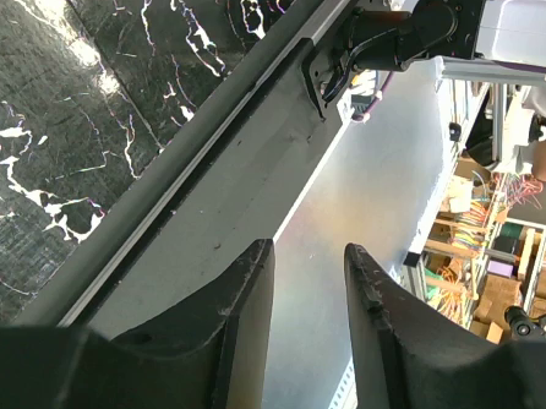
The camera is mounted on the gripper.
Between pixel [533, 224] and pixel [223, 301], the lens is nearest to pixel [223, 301].
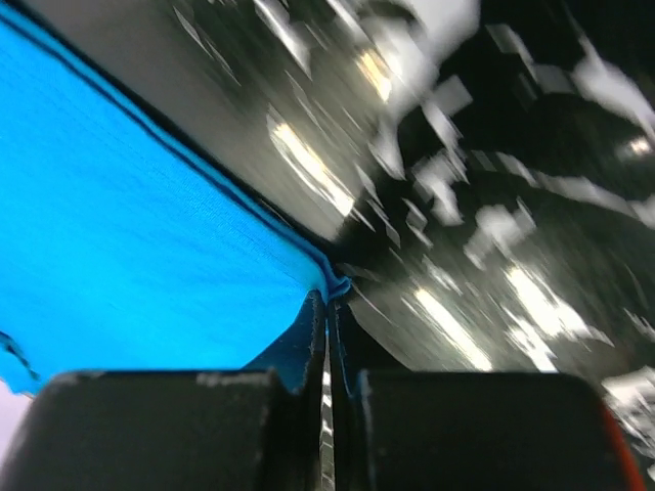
Between pixel [557, 286] and pixel [303, 471], the lens is nearest to pixel [303, 471].
